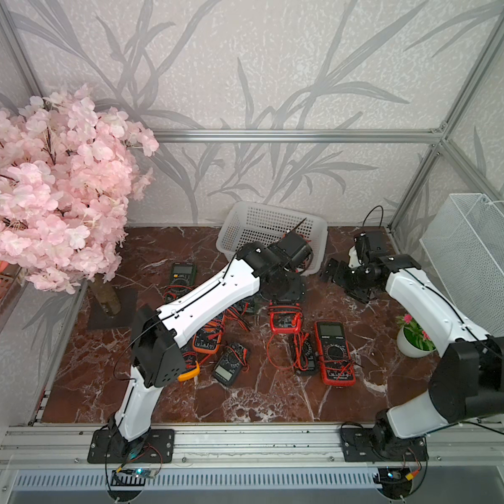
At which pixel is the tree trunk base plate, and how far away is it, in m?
(126, 316), 0.977 m
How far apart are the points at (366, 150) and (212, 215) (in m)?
0.597
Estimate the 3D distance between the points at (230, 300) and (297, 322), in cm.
26.7
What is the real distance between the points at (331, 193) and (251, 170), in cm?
32.0
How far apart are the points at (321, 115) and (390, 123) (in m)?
0.221
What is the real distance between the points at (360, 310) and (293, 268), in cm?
48.5
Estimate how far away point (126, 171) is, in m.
0.630
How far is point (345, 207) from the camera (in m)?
1.224
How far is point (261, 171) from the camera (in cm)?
109.5
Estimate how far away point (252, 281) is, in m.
0.540
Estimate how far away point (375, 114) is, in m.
0.938
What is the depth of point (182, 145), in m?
1.011
